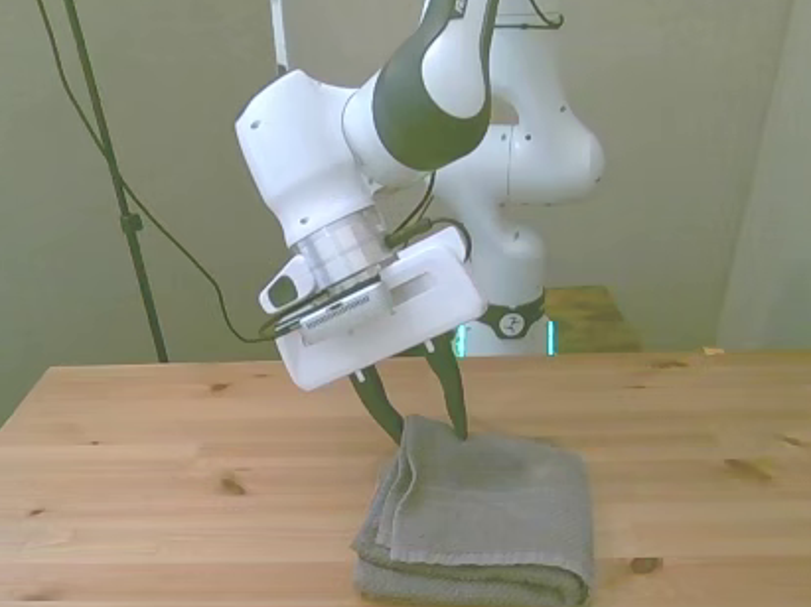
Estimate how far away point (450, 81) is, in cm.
60.8
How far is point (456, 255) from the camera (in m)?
0.662
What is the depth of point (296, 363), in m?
0.733
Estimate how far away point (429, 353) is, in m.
0.697
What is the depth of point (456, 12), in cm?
63.5
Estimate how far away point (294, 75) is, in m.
0.649
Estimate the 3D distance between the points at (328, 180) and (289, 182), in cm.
3.3
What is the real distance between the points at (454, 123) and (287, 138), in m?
0.138
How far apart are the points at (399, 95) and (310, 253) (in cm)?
14.6
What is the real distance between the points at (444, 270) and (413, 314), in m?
0.048
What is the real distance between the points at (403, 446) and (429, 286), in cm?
15.9
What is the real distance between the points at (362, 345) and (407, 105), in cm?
20.8
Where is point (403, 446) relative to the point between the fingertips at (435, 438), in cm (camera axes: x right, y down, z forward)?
-3.0, 0.8, 0.5
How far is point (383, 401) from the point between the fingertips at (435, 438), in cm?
6.0
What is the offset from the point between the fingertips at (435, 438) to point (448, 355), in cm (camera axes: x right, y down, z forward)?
1.1, -7.6, -3.3
